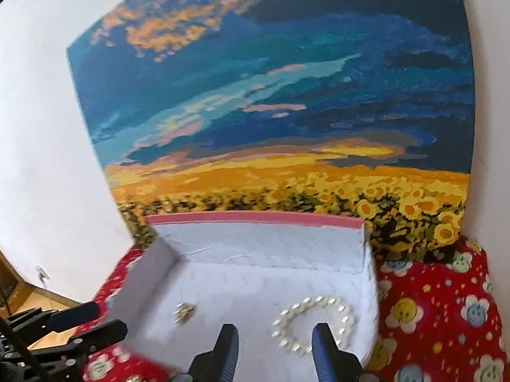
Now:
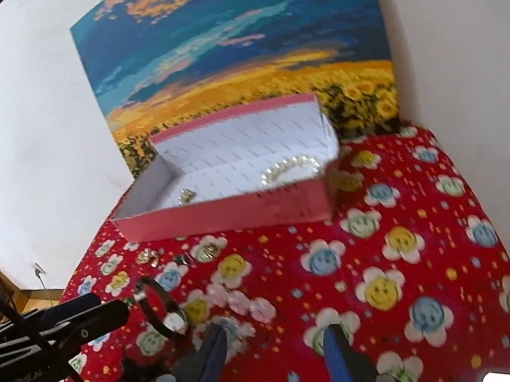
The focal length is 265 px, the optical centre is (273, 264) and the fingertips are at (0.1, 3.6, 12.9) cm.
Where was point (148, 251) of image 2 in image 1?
[138, 379]
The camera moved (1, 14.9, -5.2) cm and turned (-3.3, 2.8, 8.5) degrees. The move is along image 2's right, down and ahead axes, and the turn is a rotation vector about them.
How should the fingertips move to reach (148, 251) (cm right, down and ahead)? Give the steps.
Same point in image 1: (138, 379)
Lens distortion: too large to triangulate
Depth: about 29.7 cm
Right of the camera: about -15.3 cm
Down from the camera: about -1.5 cm
Offset = (right, down, depth) - fingertips = (-15.3, -1.5, 29.7) - (0.1, 3.6, 12.9) = (-15.4, -5.1, 16.8) cm
Would closing now pinch that exact spot? no
